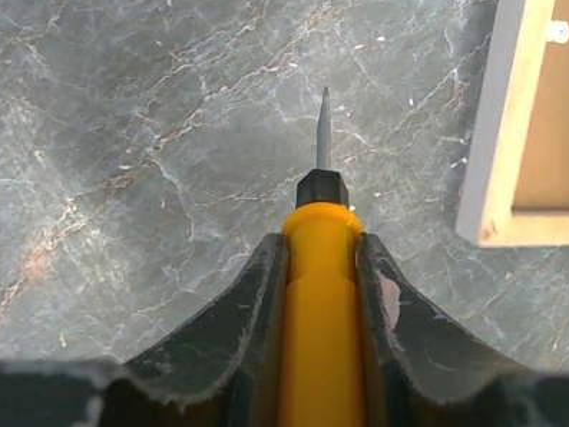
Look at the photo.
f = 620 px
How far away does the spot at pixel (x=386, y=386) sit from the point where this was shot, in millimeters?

65 millimeters

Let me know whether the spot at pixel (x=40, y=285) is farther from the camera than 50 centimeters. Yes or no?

no

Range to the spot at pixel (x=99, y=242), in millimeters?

260 millimeters

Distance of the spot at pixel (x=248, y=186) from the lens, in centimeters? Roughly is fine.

27 centimeters

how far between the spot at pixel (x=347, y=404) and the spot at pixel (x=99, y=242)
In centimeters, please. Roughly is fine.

18 centimeters

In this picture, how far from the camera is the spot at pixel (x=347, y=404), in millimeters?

102 millimeters

